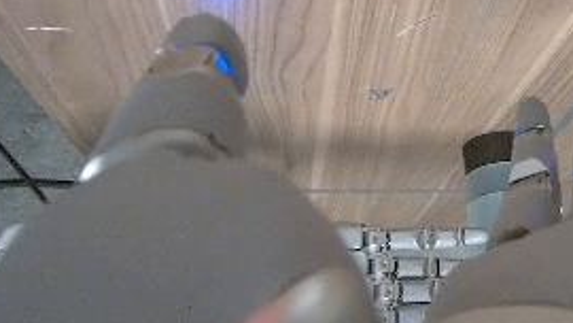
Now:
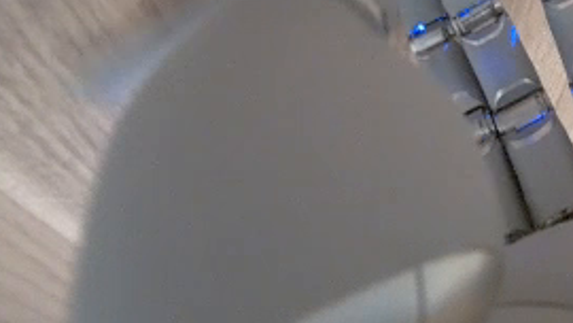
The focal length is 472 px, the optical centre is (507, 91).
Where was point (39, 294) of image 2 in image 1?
out of view
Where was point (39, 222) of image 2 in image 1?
out of view
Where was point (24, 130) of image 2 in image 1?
out of view
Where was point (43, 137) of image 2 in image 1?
out of view
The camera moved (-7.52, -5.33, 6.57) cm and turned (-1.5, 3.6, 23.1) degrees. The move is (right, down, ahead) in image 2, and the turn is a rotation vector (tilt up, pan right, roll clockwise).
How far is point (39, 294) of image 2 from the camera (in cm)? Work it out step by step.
Match in image 1: out of view, so can't triangulate
Depth ≈ 19.0 cm
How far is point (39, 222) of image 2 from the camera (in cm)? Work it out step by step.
Match in image 1: out of view, so can't triangulate
Depth ≈ 16.1 cm
